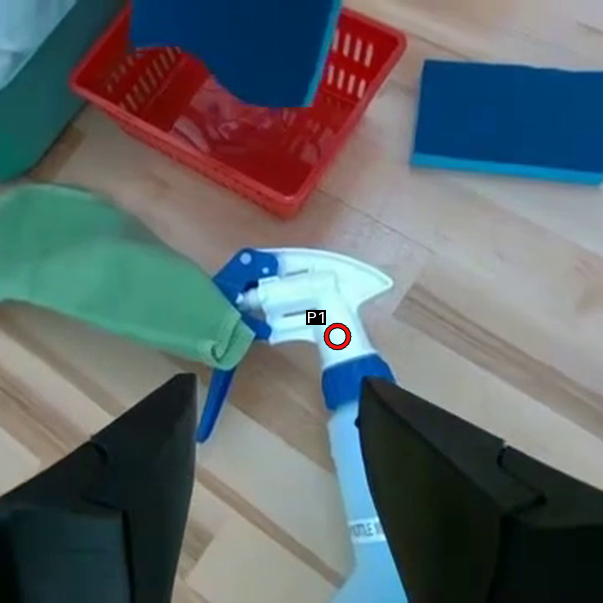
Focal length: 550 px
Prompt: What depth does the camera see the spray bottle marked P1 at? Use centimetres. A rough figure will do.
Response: Approx. 25 cm

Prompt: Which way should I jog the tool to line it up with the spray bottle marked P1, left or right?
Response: Right

